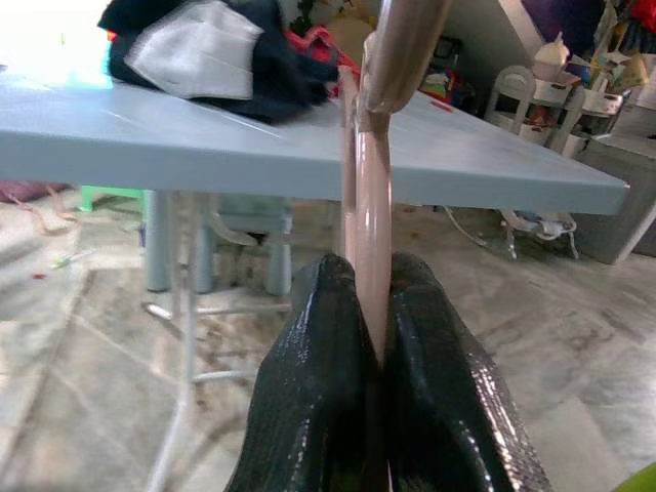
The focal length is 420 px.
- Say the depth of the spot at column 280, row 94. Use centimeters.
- ~47.5 centimeters
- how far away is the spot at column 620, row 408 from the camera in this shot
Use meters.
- ~1.156 meters
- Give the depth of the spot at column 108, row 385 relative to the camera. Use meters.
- ~0.971 meters
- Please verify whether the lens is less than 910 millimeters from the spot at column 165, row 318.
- No
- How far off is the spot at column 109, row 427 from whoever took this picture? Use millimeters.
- ~888 millimeters
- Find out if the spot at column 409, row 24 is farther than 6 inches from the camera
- No
